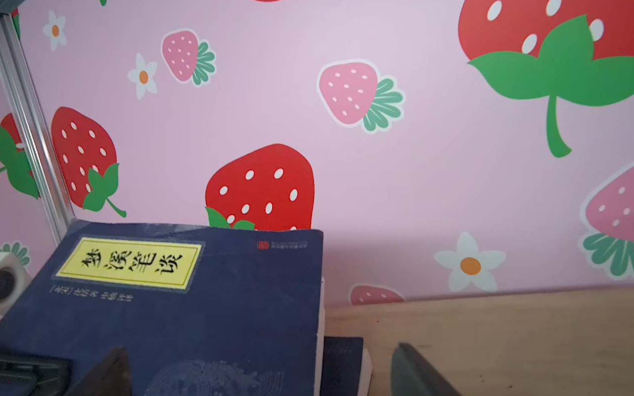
**From where this photo was taken, how far away is pixel [315, 29] in cm? Use a full sentence.**
From where the picture was taken, pixel [315, 29] is about 37.9 cm away.

**From where this photo was taken, how far away is pixel [21, 299] in cm? Use a full sentence.**
From where the picture was taken, pixel [21, 299] is about 18.3 cm away.

**From where this photo was taken, how far away is pixel [124, 269] in cm? Use a full sentence.**
From where the picture was taken, pixel [124, 269] is about 19.9 cm away.

**From where this photo was taken, how far away is pixel [290, 338] in cm? Use a full sentence.**
From where the picture was taken, pixel [290, 338] is about 17.0 cm away.

**From where this photo was taken, how far away is pixel [267, 369] in cm? Use a full sentence.**
From where the picture was taken, pixel [267, 369] is about 16.0 cm away.

